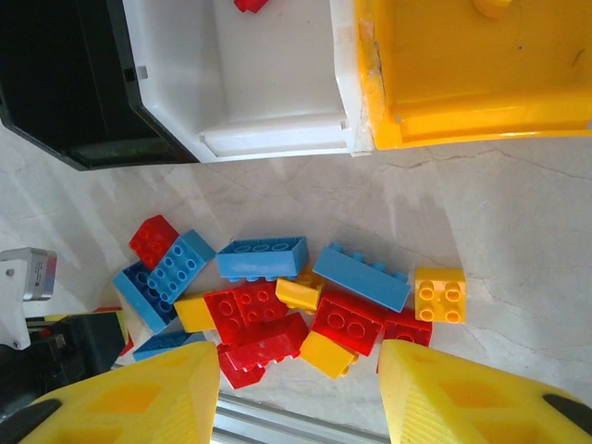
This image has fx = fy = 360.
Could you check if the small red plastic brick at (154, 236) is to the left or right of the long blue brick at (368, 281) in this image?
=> left
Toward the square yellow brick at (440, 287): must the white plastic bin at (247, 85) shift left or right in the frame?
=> right
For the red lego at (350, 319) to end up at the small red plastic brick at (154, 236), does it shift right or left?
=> left
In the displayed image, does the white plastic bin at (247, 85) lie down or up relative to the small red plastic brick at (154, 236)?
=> up
